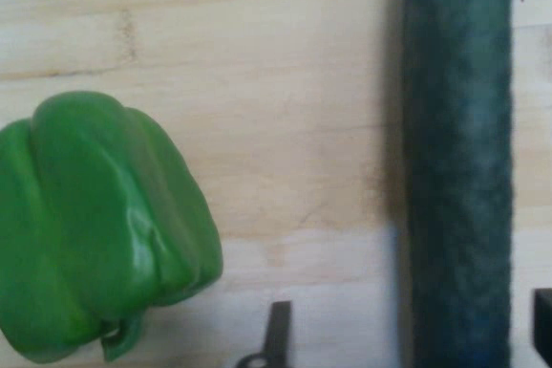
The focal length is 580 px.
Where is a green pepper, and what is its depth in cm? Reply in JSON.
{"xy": [109, 235], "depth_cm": 17.2}
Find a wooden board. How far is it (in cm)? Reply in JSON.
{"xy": [272, 86], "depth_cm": 23.6}
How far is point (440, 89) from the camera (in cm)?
20.2
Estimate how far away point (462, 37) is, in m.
0.199
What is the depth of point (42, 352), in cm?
18.0
